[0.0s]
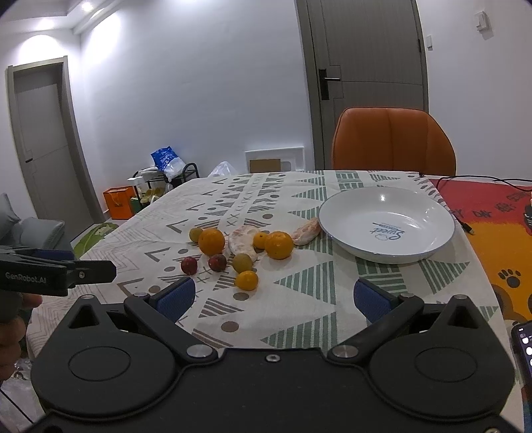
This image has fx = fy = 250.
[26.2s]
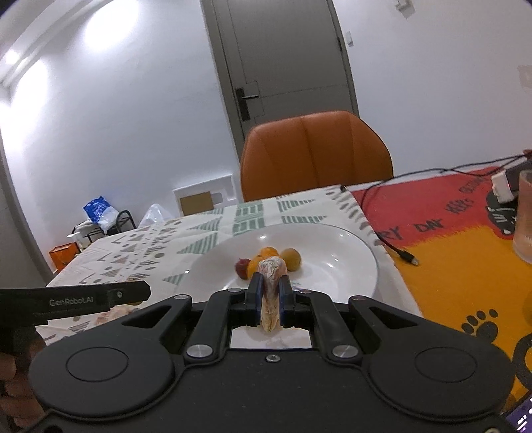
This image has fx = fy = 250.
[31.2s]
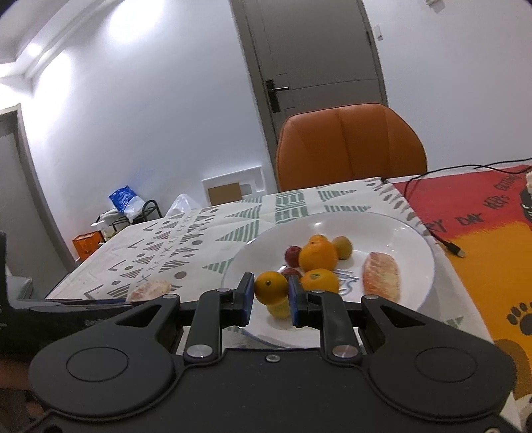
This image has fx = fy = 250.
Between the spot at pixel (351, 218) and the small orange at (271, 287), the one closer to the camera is the small orange at (271, 287).
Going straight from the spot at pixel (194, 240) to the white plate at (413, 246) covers 0.3 metres.
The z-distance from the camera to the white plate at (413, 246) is 0.2 metres.
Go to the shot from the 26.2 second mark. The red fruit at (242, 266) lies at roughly 0.3 metres from the camera.
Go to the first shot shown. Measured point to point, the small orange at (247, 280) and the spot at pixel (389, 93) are 1.7 metres apart.
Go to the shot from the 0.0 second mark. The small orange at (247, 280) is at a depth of 0.3 metres.
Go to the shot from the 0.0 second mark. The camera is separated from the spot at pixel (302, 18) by 1.3 metres.
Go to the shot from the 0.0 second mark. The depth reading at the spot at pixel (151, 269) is 0.3 metres.
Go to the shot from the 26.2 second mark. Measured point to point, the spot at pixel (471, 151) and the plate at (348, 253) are 0.7 metres apart.
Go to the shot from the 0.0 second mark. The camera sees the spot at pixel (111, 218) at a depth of 2.4 metres.
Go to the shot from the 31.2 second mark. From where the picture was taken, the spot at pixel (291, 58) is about 1.4 metres away.
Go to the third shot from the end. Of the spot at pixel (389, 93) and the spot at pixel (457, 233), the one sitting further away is the spot at pixel (389, 93).
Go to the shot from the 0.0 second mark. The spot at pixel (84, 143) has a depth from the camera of 2.1 metres.
